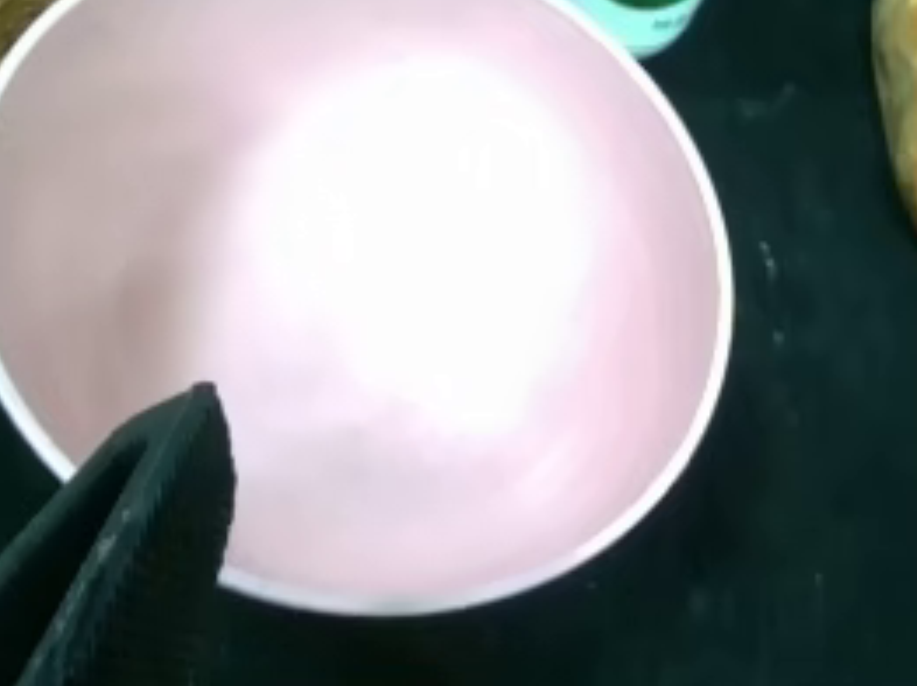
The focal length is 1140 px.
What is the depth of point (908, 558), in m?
0.310
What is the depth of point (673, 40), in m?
0.345
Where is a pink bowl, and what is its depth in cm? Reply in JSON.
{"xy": [334, 183], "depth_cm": 27.8}
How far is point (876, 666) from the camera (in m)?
0.295
